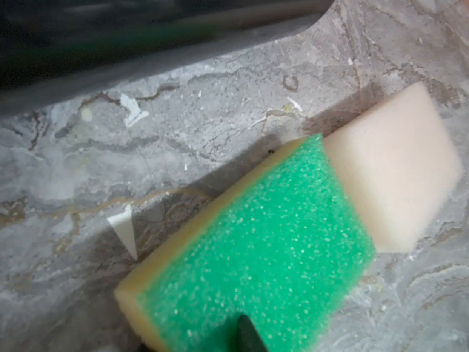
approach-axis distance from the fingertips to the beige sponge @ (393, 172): 3 inches.
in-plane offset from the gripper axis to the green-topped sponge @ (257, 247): Right by 1 inch; up by 1 inch.
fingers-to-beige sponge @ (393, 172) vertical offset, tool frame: Up by 1 inch.
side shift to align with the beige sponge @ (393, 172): Right by 4 inches.
